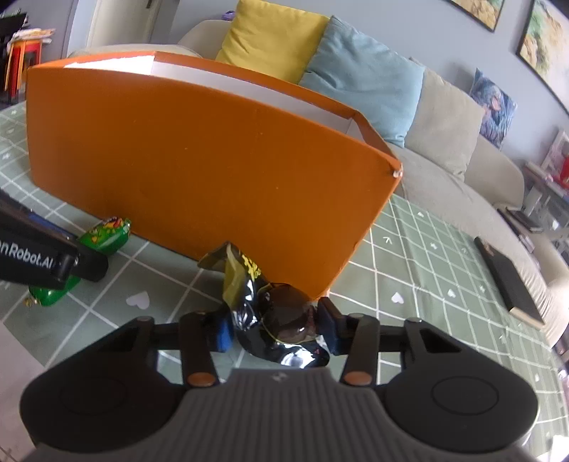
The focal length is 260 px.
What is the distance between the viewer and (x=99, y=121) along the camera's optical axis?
127 mm

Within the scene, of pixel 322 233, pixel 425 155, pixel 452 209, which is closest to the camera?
pixel 322 233

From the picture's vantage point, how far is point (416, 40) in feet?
2.98

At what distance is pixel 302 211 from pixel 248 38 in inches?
40.85

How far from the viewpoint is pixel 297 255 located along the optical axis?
0.548 feet

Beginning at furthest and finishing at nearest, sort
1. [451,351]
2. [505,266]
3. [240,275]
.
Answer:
1. [505,266]
2. [240,275]
3. [451,351]

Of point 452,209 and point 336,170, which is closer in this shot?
point 336,170

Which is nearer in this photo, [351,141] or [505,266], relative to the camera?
[351,141]

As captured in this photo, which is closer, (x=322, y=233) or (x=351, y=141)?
(x=351, y=141)

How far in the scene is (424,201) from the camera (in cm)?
51.3

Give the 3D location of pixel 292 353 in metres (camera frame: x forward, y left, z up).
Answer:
(0.119, -0.006, -0.054)

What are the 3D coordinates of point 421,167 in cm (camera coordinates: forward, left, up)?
(69.5, -42.1, 21.8)

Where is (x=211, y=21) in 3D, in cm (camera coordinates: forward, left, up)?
(92.6, 33.6, 105.1)

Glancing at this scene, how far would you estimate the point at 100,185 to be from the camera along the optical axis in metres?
0.16

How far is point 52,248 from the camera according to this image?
0.231 ft

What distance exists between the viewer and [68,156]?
14.6 centimetres

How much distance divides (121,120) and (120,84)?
0.02 metres

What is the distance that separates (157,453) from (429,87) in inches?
46.81

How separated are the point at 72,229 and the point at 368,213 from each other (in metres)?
0.21

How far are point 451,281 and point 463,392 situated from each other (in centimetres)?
30.4

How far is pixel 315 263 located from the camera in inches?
6.65

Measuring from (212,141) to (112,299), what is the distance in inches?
4.37

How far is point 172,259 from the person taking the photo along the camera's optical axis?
0.583 feet
